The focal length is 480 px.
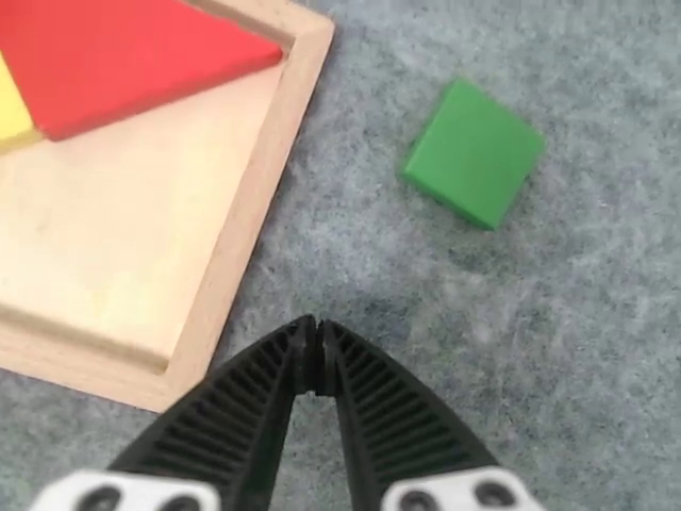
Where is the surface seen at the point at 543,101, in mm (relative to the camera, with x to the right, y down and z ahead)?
(68, -54, 170)

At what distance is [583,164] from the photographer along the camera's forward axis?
17.1cm

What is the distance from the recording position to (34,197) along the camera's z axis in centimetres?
13.0

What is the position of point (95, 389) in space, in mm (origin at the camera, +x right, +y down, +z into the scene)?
(-65, 34, 124)

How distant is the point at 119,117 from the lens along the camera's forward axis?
0.135 meters

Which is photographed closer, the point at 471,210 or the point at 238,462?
the point at 238,462

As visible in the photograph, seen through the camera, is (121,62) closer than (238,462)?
No

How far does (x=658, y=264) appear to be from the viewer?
0.174 meters

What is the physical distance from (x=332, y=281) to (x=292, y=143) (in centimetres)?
4.3

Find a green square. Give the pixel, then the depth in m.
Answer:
(474, 152), 0.152 m

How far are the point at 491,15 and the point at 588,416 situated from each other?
142 mm

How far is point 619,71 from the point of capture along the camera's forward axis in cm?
17.8

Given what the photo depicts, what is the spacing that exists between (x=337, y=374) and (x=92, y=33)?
113mm

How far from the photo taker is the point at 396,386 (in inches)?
4.00

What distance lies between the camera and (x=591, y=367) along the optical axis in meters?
0.165

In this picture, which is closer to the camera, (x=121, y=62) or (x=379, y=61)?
(x=121, y=62)

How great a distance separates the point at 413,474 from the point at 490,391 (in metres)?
0.086

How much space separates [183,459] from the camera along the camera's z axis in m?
0.080
